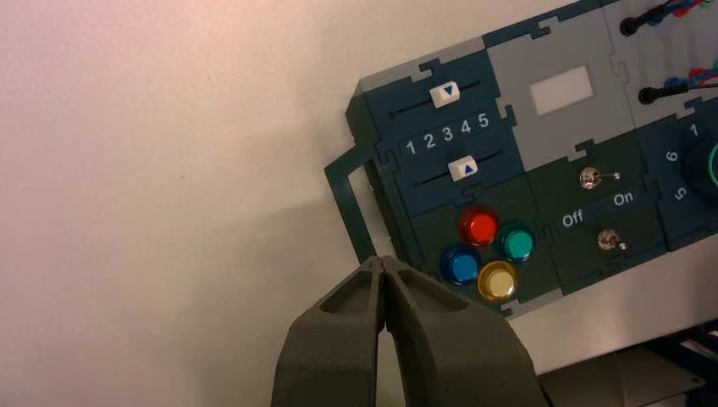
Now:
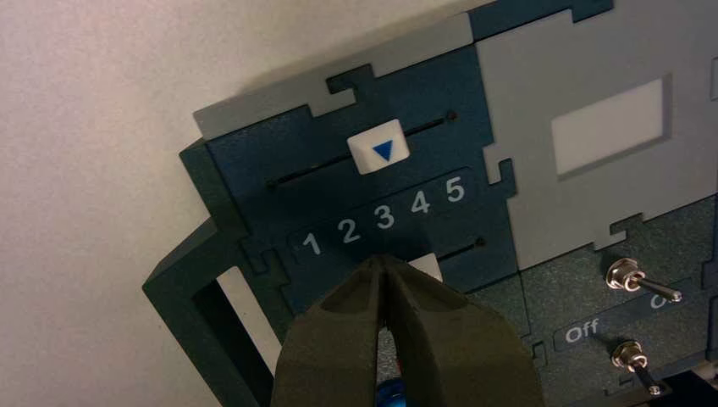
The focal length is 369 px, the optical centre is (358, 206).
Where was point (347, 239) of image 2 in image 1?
[429, 145]
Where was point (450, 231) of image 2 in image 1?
[482, 144]
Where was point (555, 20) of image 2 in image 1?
[523, 38]
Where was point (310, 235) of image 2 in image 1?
[410, 142]
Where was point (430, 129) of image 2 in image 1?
[468, 88]
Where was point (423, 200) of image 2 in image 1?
[467, 125]
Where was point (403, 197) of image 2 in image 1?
[457, 122]
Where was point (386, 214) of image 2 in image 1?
[448, 132]
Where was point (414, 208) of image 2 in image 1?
[462, 129]
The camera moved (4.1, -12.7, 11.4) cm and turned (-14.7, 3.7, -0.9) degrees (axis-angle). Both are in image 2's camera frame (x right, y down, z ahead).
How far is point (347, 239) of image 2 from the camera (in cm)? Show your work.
In image 1: (429, 145)
Lens distortion: small
Corrected for the turn = (429, 145) rotated by (14.7, -3.7, 0.9) degrees = (411, 43)
Disparity in y = 43 - 239 = -196 px
Pixels from centre = 43 - 206 = -163 px
Depth = (focal length · move down - pixels from centre · move ahead) / disparity = (369 · (-12.7) - (-163) · 11.4) / (-196) = (-4686.3 - (-1858.2)) / (-196) = -2828.1 / (-196) = 14.4 cm
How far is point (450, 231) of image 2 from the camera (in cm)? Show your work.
In image 1: (482, 144)
Lens distortion: small
Corrected for the turn = (482, 144) rotated by (14.7, -3.7, 0.9) degrees = (466, 44)
Disparity in y = 44 - 231 = -187 px
Pixels from centre = 44 - 206 = -162 px
Depth = (focal length · move down - pixels from centre · move ahead) / disparity = (369 · (-12.7) - (-162) · 11.4) / (-187) = (-4686.3 - (-1846.8)) / (-187) = -2839.5 / (-187) = 15.2 cm
